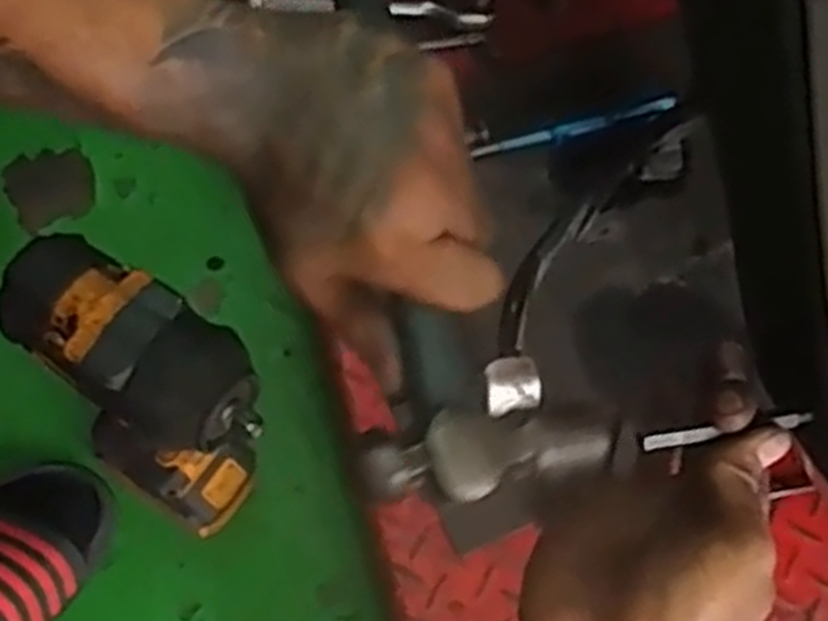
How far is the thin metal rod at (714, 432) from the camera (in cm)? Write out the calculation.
Opposite edges: (639, 445), (814, 415)
True span ≈ 6.8 cm
Apparent span = √((814 - 639)² + (445 - 415)²) = 178 px
Focal length ≈ 1000 px
Distance from the camera = focal length × true span / apparent span = 1000 × 6.8 / 178 = 38.2 cm
